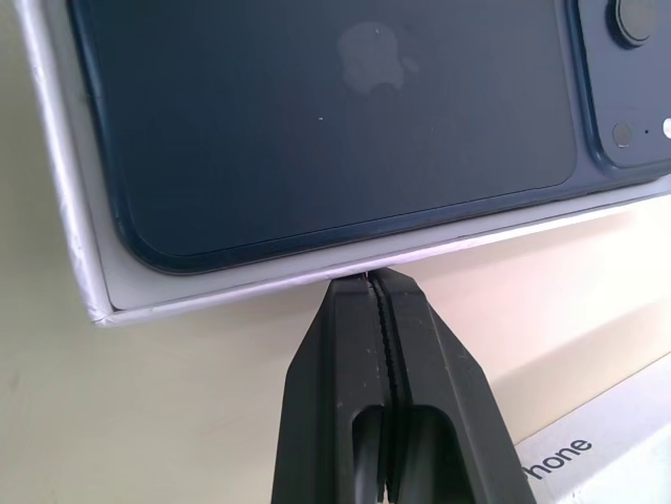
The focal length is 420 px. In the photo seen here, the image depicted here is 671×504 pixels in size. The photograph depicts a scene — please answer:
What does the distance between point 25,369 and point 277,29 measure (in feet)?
0.316

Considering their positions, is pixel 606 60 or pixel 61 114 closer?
pixel 61 114

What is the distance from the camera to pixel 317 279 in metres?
0.090

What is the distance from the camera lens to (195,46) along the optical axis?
3.17 inches

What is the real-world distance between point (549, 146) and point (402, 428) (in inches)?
3.46

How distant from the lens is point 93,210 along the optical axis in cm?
7.9

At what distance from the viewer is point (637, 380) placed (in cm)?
16.6

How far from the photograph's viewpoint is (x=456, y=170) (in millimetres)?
100

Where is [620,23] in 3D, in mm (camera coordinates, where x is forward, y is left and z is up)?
(114, -81, 63)

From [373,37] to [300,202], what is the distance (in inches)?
1.63

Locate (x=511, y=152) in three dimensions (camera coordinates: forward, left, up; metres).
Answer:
(0.105, -0.046, 0.025)

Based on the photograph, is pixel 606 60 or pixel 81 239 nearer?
pixel 81 239

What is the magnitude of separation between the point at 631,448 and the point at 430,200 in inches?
5.52

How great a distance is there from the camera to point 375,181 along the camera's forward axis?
92mm

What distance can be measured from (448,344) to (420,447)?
0.018m

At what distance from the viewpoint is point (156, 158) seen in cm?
7.9

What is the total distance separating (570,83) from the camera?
112 millimetres

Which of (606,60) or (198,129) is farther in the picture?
(606,60)

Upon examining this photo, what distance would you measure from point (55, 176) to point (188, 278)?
3.0cm

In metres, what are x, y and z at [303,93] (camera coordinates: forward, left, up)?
(0.088, 0.006, 0.033)

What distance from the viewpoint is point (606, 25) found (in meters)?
0.114
